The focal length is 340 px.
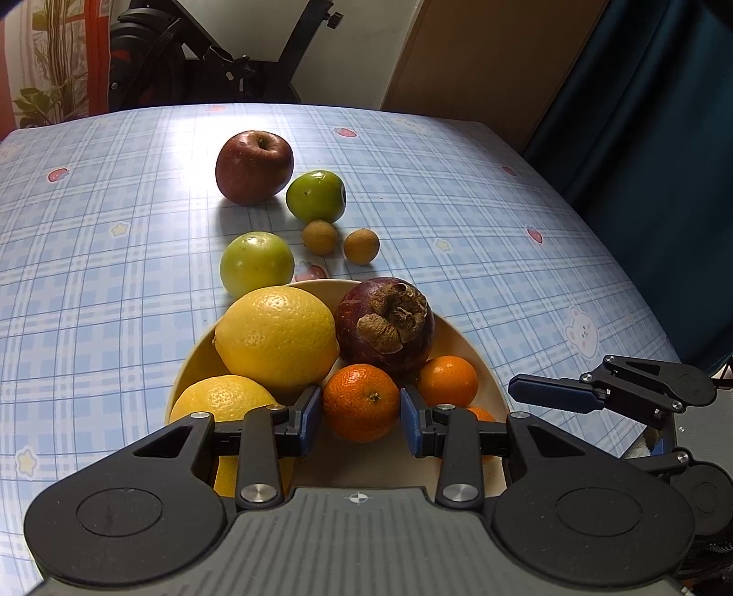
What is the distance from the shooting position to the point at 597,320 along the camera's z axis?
32.5 cm

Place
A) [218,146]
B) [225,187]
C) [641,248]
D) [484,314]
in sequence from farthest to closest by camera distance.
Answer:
[641,248] → [218,146] → [484,314] → [225,187]

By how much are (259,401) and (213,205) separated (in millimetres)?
198

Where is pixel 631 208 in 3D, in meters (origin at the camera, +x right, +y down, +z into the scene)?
(0.457, -0.174, 0.430)

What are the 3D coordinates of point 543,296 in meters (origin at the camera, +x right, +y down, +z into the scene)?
(0.184, -0.014, 0.314)

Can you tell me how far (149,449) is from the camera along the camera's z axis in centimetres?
7.0

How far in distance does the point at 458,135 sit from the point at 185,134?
41.9cm

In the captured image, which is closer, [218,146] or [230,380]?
[230,380]

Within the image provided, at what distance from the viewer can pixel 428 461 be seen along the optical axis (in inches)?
7.27

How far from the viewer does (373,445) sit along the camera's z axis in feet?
0.60

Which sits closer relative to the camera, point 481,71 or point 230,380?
point 230,380

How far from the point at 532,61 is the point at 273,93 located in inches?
28.68

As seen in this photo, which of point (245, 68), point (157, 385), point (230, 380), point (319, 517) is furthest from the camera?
point (245, 68)

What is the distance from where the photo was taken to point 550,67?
1.545 ft

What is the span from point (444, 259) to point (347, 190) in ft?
0.38

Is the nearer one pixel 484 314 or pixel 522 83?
pixel 484 314

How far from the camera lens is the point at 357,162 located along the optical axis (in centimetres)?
35.8

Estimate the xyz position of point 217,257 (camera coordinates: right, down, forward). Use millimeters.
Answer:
(-106, -39, 234)

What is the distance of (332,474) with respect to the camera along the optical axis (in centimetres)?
16.8

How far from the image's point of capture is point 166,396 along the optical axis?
170 millimetres

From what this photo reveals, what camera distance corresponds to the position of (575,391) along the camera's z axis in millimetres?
161

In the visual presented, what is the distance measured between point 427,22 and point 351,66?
710 mm

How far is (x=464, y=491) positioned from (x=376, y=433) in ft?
0.27
